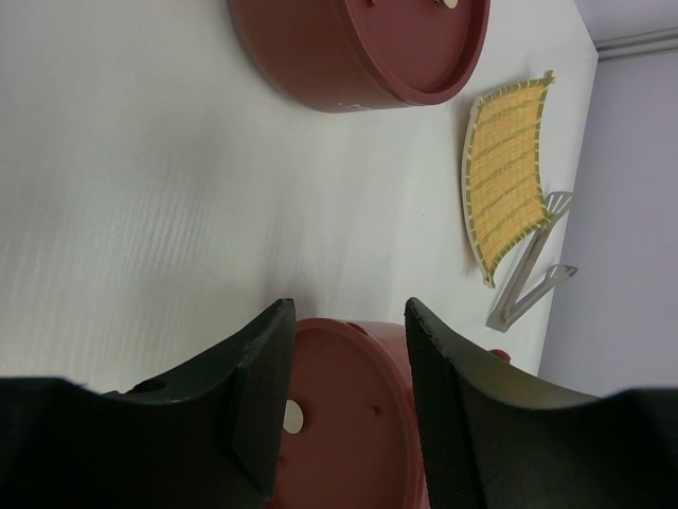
What's the camera depth reading for pixel (489, 480)?
A) 3 cm
B) 6 cm
-> B)
How far apart, point to point, are pixel (40, 146) and pixel (518, 287)?
A) 58 cm
B) 34 cm
C) 173 cm
D) 100 cm
-> A)
What is the direct line distance between pixel (608, 233) and pixel (489, 480)?
A) 137 cm
B) 85 cm
-> B)
What's the camera's distance to pixel (608, 233)?
A) 76 cm
B) 116 cm
-> A)
Which of pixel (518, 287) and pixel (356, 203) is the camera farther from?
A) pixel (518, 287)
B) pixel (356, 203)
-> A)
depth of pixel (40, 146)
A) 3 cm
B) 19 cm
C) 6 cm
D) 10 cm
-> B)
I need to know if pixel (434, 53) is closer than 40 cm to the camera.
A) Yes
B) No
-> A)
